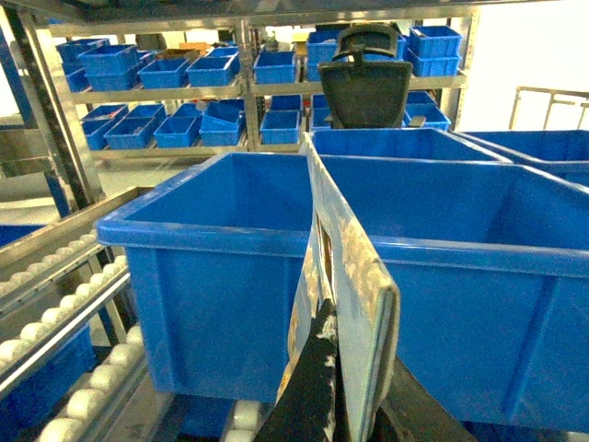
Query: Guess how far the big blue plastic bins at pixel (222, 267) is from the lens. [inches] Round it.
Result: I'd say 11 in.
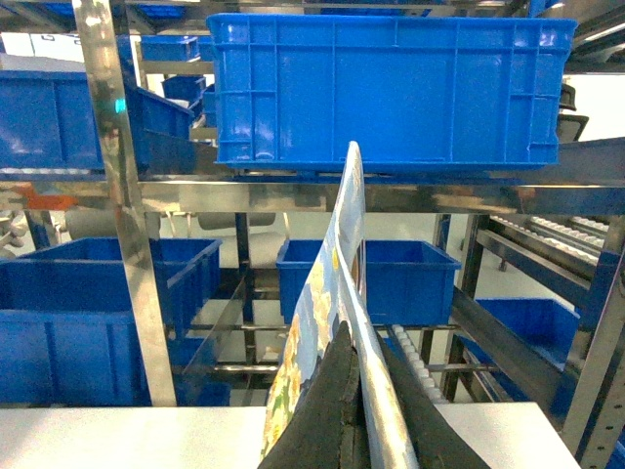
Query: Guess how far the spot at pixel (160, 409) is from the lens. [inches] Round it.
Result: I'd say 23 in.
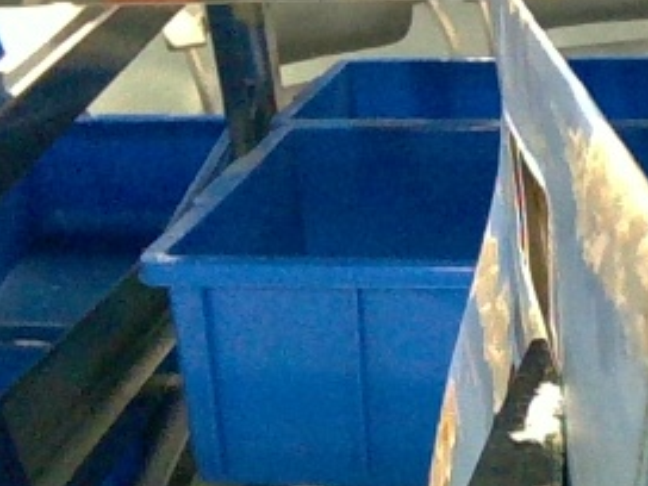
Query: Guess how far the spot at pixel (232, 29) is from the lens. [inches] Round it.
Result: I'd say 48 in.
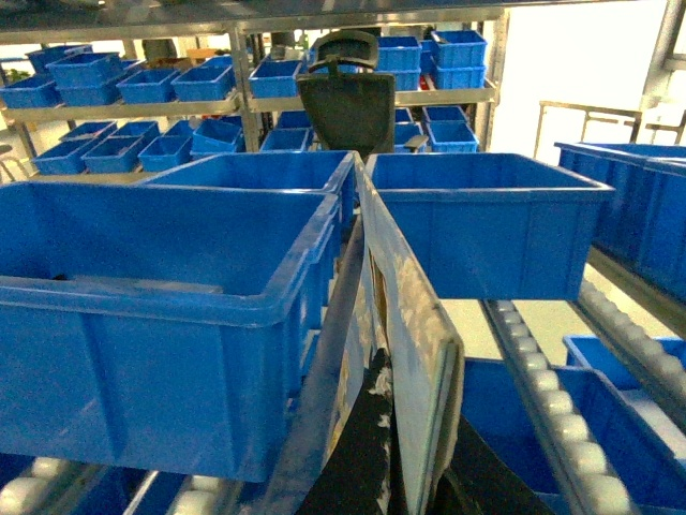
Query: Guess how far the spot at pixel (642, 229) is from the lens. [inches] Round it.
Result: I'd say 26 in.
